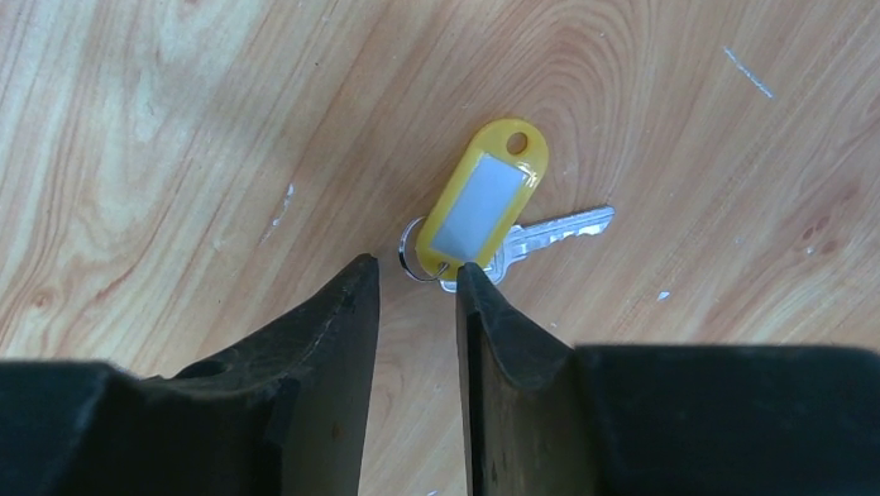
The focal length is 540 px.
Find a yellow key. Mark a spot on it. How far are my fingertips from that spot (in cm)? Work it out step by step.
Where the fingertips would meet: pixel (415, 270), depth ≈ 14.9 cm
Yellow key: pixel (500, 170), depth ≈ 14.1 cm
Forward = object depth − fingertip depth = 14.1 − 14.9 = -0.8 cm
Right of the fingertips ≈ 2.2 cm
Down from the fingertips ≈ -2.7 cm
Straight-line distance = √(forward² + right² + down²) = √((-0.8)² + 2.2² + (-2.7)²) = 3.6 cm
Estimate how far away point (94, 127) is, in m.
0.125
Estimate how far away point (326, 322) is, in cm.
9.9
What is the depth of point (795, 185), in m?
0.165
